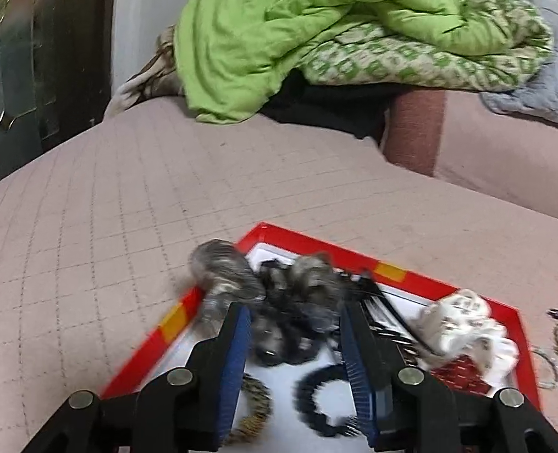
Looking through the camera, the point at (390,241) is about 0.382 m away.
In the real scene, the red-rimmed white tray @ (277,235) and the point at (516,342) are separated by 0.249 m, point to point.
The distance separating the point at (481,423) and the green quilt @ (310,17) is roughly 0.712 m.
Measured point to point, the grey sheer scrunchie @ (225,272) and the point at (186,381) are 0.137 m apart.
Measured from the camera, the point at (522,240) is 0.435 m away.
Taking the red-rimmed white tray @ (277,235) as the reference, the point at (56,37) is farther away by 0.380 m.
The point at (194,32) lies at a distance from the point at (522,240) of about 0.741 m.
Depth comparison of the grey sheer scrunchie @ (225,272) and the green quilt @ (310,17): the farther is the green quilt.
